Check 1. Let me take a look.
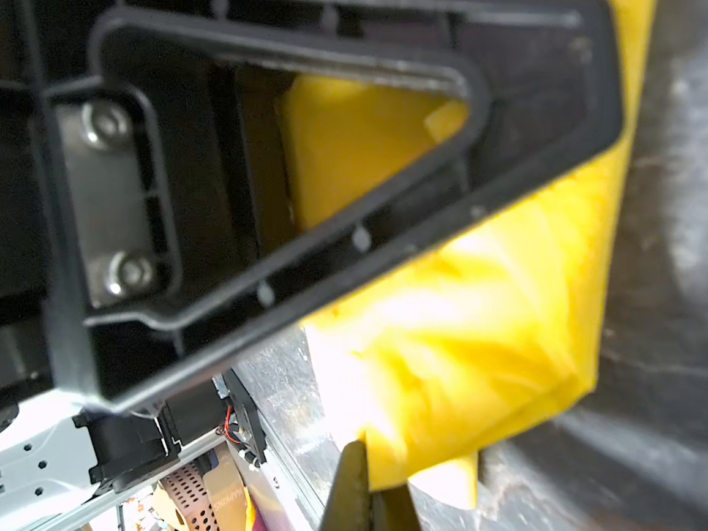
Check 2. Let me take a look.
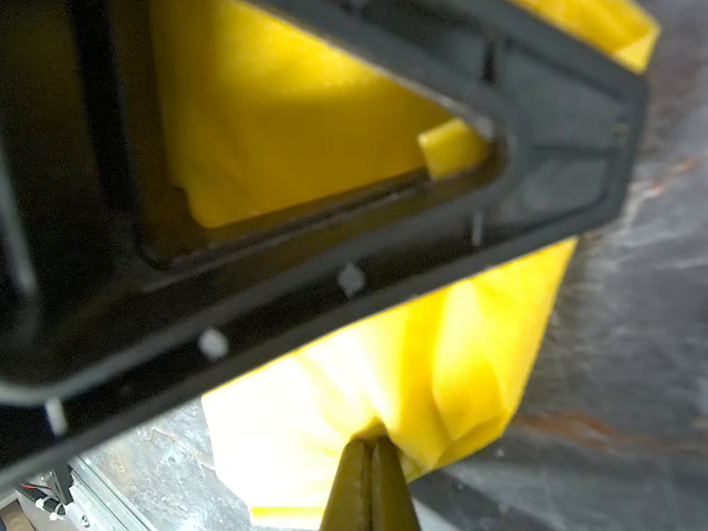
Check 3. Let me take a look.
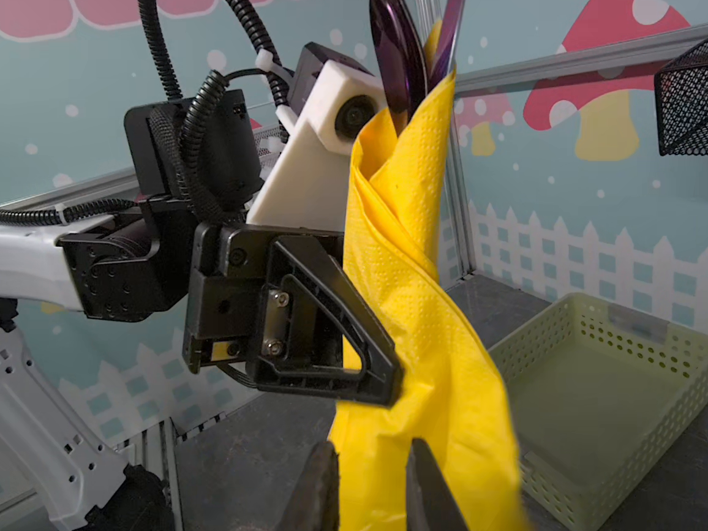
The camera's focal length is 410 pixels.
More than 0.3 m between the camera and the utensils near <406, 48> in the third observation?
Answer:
No.
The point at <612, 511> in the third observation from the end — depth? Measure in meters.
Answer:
0.074 m, roughly.
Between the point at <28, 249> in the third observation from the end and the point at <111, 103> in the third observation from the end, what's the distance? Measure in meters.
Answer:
0.025 m
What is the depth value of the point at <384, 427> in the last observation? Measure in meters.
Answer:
Looks like 0.144 m.
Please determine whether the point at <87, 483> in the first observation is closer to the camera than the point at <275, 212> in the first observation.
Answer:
No.
